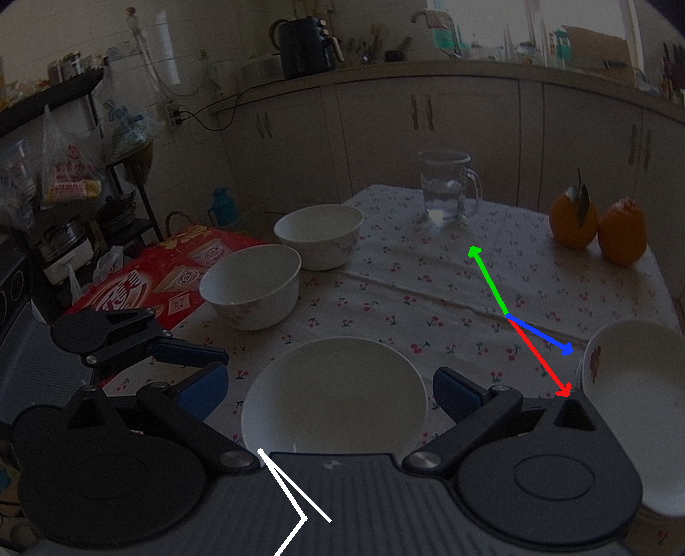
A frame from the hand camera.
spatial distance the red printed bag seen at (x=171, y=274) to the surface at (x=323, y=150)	43.5 inches
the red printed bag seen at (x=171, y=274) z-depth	20.2 inches
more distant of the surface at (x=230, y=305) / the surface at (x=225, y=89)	the surface at (x=225, y=89)
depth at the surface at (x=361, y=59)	48.4 inches
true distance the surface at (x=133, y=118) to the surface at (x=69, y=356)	45.7 inches
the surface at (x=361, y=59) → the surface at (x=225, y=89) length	30.9 inches
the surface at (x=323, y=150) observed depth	54.5 inches
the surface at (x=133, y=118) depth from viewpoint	34.5 inches
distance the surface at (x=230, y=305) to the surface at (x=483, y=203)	17.2 inches
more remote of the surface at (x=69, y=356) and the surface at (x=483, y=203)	the surface at (x=483, y=203)
